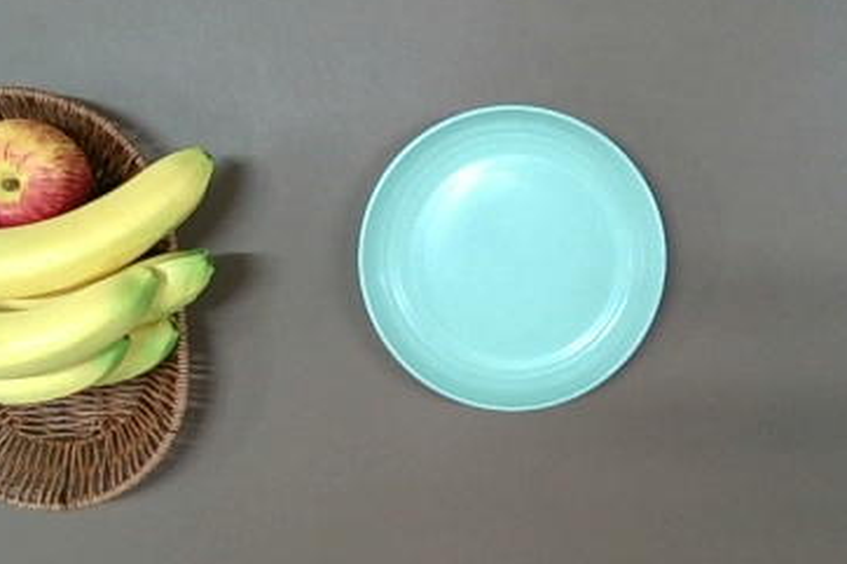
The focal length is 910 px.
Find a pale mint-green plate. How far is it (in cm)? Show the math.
Position in the image: (511, 256)
Edge pixels: (359, 258), (668, 258)
Apparent size = 668 − 359 = 309 px
Actual size ≈ 20.2 cm
Depth = focal length × actual size / apparent size = 910 × 20.2 / 309 = 59.5 cm
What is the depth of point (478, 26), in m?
0.590
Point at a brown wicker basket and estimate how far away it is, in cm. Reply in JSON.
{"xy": [50, 443], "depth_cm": 63.0}
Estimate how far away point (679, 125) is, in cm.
59.7
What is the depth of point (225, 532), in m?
0.651
